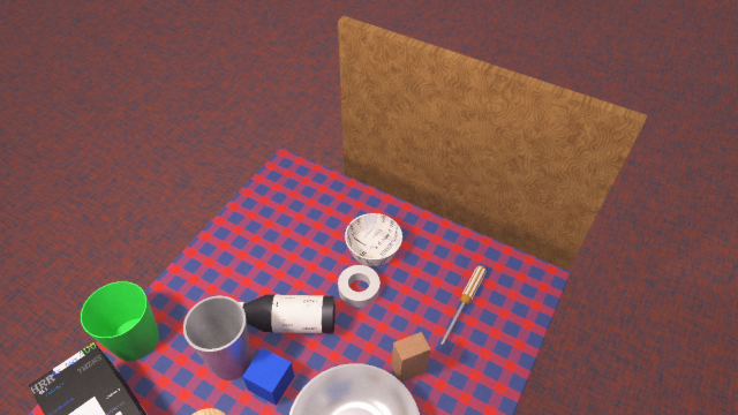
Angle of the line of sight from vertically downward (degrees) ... 39°
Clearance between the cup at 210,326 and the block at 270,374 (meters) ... 0.011 m
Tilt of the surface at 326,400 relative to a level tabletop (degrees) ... 34°
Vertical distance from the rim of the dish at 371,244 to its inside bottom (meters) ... 0.028 m
